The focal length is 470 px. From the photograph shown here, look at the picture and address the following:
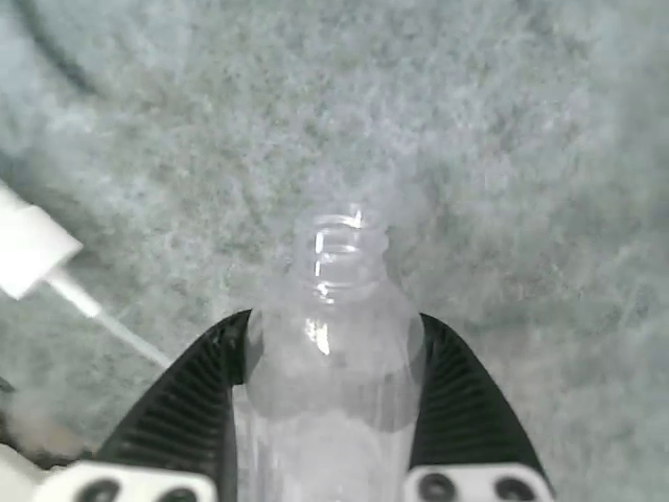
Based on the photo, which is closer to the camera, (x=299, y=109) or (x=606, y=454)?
(x=299, y=109)

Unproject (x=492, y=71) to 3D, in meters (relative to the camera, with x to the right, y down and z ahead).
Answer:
(0.038, -0.046, 0.121)

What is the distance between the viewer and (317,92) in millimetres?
125

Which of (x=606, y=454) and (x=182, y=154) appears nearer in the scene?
(x=182, y=154)

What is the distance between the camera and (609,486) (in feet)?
0.609

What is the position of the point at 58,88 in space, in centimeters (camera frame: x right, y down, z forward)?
(-7.7, -4.4, 12.6)

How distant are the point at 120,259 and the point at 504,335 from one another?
126 millimetres

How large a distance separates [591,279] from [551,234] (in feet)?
0.069

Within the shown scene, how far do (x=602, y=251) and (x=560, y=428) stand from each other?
72mm

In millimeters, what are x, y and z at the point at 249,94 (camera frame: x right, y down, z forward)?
(-25, -42, 125)

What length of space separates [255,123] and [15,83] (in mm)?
65

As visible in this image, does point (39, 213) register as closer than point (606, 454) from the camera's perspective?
Yes

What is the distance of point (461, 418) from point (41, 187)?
0.432 feet

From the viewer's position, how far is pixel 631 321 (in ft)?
0.499

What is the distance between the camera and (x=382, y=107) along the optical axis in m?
0.126

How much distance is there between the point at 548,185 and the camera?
134mm

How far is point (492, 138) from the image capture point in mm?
128

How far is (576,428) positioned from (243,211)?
0.466ft

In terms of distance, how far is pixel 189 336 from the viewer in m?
0.161

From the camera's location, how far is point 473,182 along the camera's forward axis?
0.134 m

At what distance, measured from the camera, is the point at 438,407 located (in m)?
0.098
